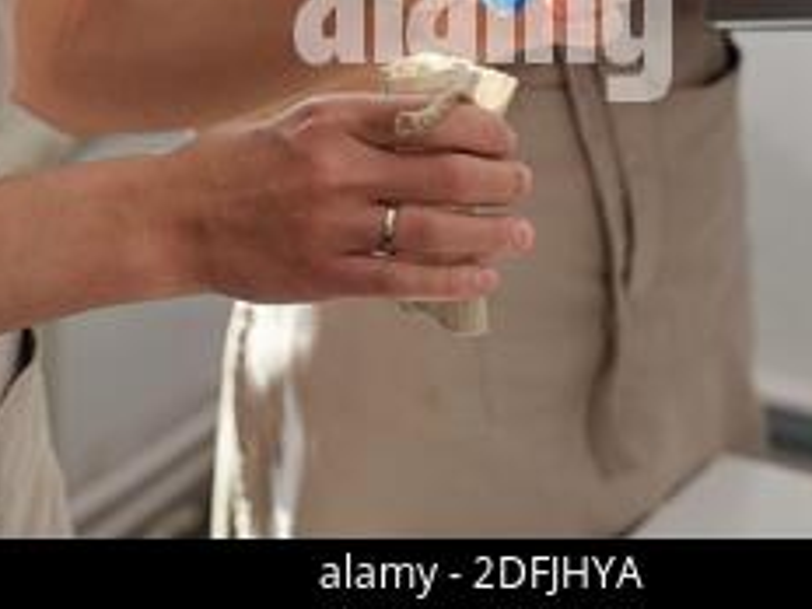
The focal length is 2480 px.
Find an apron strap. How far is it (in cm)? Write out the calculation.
Pixel: (617, 253)
Edge pixels: (596, 68), (621, 470)
Apparent size = √((621 − 596)² + (470 − 68)²) = 403 px
Real size ≈ 21.3 cm
Depth = focal length × real size ÷ apparent size = 2480 × 21.3 ÷ 403 = 131.1 cm
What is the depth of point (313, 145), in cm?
91.6
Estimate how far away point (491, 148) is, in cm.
92.6
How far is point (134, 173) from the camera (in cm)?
93.3
